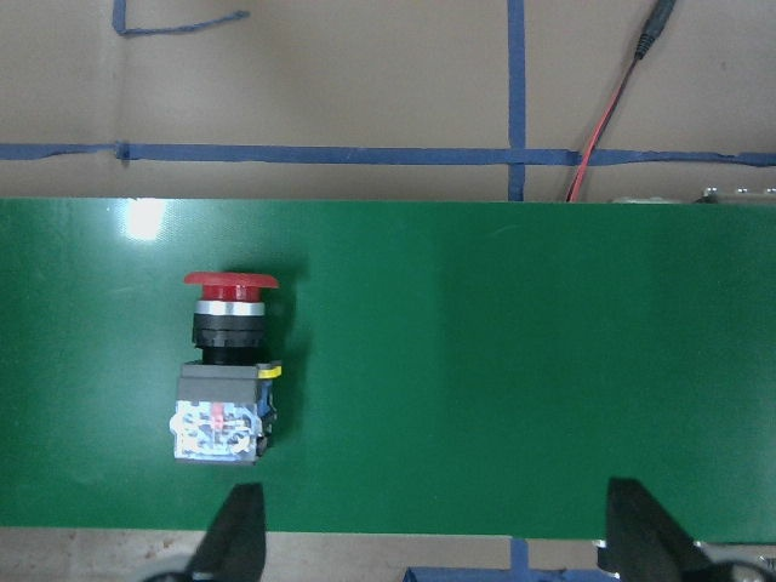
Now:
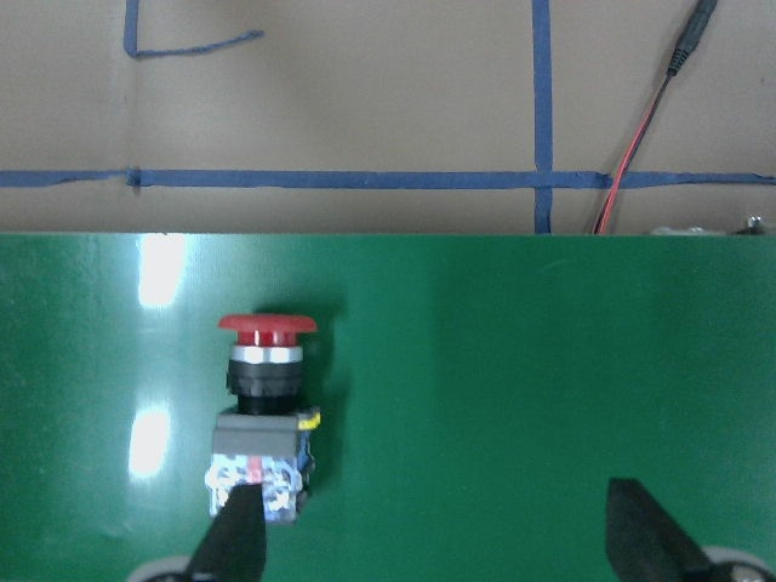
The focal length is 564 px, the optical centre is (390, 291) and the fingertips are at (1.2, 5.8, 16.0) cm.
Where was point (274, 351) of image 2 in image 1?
[237, 305]
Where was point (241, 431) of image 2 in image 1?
[205, 379]
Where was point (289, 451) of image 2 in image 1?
[250, 398]
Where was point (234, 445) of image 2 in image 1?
[198, 392]
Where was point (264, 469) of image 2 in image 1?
[226, 415]
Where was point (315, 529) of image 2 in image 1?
[276, 473]
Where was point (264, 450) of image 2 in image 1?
[226, 397]
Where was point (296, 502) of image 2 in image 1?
[256, 446]
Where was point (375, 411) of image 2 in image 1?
[336, 366]
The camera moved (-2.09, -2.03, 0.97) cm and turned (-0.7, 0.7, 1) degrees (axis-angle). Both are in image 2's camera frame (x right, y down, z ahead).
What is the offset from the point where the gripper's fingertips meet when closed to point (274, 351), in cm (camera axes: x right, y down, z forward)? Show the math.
Same point in image 1: (237, 305)
Lens distortion: small
Without the rotation = (237, 305) rotated by (0.7, -0.7, -1) degrees = (230, 301)
Parallax in y = 301 − 351 = -50 px
Pixels from centre = 301 − 291 = 10 px
Depth = (focal length × move down − pixels from centre × move ahead) ÷ parallax = (564 × (-2.03) − 10 × 0.97) ÷ (-50) = (-1144.92 − 9.7) ÷ (-50) = -1154.62 ÷ (-50) = 23.1 cm
Right of the camera = (x − centre x) × depth ÷ focal length = (274 − 390) × 23.1 ÷ 564 = -4.8 cm
Down from the camera = (y − centre y) × depth ÷ focal length = (351 − 291) × 23.1 ÷ 564 = 2.5 cm
From the fingertips = (right, down, depth) − fingertips = (-4.8, 2.5, 23.1) − (1.2, 5.8, 16.0) = (-6.0, -3.3, 7.1) cm
Between the fingers? no
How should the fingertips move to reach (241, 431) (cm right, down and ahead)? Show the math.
Same point in image 1: (205, 379)
Lens distortion: small
Without the rotation = (205, 379) rotated by (0.7, -0.7, -1) degrees = (199, 376)
Parallax in y = 376 − 431 = -55 px
Pixels from centre = 376 − 291 = 85 px
Depth = (focal length × move down − pixels from centre × move ahead) ÷ parallax = (564 × (-2.03) − 85 × 0.97) ÷ (-55) = (-1144.92 − 82.45) ÷ (-55) = -1227.37 ÷ (-55) = 22.3 cm
Right of the camera = (x − centre x) × depth ÷ focal length = (241 − 390) × 22.3 ÷ 564 = -5.9 cm
Down from the camera = (y − centre y) × depth ÷ focal length = (431 − 291) × 22.3 ÷ 564 = 5.5 cm
From the fingertips = (right, down, depth) − fingertips = (-5.9, 5.5, 22.3) − (1.2, 5.8, 16.0) = (-7.1, -0.3, 6.3) cm
Between the fingers? no
